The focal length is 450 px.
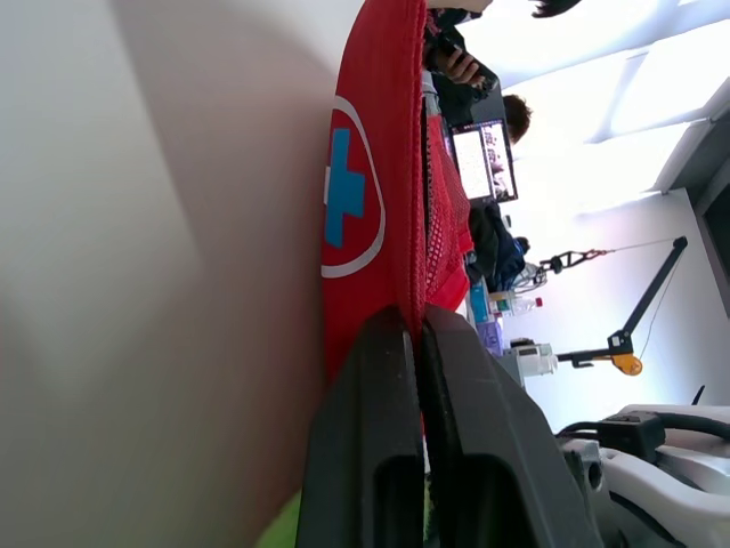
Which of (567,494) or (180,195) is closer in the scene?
(567,494)

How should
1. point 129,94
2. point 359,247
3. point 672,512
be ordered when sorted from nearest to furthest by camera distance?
point 129,94
point 359,247
point 672,512

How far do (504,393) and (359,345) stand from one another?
0.079 feet

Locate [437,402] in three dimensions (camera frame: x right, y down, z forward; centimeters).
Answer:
(1.0, 1.9, 6.6)

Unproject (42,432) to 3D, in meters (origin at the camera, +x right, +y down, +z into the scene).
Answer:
(-0.044, 0.021, 0.061)

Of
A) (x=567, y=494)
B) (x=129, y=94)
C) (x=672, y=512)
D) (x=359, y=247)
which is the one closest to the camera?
(x=567, y=494)

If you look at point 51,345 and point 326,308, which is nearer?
point 51,345

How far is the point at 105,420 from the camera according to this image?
0.222 feet

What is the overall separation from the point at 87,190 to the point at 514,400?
2.93 inches

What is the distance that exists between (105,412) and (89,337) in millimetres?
12

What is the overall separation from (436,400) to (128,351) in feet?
0.163

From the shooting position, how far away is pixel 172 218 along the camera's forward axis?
8.6 centimetres

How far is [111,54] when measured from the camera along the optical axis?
0.081 metres

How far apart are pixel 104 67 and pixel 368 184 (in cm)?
5.9

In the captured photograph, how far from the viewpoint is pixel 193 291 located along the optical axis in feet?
0.285

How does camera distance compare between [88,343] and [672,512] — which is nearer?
[88,343]

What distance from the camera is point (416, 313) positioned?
81 mm

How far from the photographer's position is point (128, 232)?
77mm

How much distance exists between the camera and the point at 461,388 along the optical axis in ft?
0.216

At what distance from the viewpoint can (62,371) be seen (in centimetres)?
6.4

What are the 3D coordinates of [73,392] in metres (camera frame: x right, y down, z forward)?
(-0.043, 0.017, 0.065)

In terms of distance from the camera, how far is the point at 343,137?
0.125 m

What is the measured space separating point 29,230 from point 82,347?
0.018 meters
